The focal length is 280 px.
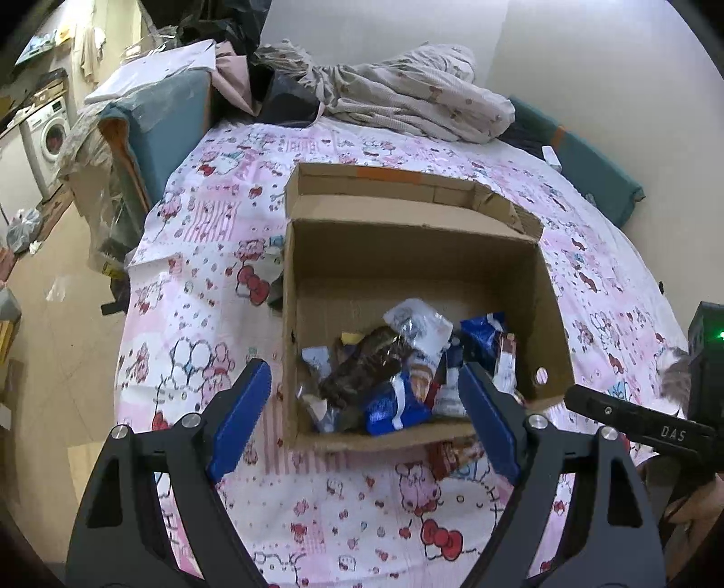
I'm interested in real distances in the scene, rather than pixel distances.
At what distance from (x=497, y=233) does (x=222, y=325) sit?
0.33m

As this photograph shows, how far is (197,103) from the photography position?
49.0cm

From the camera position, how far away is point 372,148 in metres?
0.70

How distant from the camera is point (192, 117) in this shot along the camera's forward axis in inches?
19.23

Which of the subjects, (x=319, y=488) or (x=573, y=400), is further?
(x=319, y=488)

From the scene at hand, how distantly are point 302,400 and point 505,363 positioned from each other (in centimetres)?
20.7

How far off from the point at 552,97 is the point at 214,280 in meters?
1.73

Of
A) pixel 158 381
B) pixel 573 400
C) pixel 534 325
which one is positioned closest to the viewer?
pixel 573 400

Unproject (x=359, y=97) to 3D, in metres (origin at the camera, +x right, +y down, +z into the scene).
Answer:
(-0.017, -0.695, 0.833)

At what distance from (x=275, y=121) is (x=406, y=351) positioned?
0.79 meters

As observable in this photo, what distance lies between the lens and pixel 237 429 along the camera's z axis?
7.7 centimetres

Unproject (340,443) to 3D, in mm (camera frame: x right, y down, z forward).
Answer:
(-16, 106, 170)

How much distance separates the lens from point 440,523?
20.0cm

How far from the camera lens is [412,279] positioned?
0.35 metres

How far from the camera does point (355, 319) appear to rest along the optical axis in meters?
0.31

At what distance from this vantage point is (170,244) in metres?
0.36

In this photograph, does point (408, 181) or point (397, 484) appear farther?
point (408, 181)

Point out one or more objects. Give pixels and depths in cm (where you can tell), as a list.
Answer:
- pink cartoon sheet (362, 507): 20.6 cm
- teal cushion (168, 127): 36.4 cm
- open cardboard box (387, 440): 18.9 cm
- floor (54, 317)
- crumpled blanket (407, 100): 80.1 cm
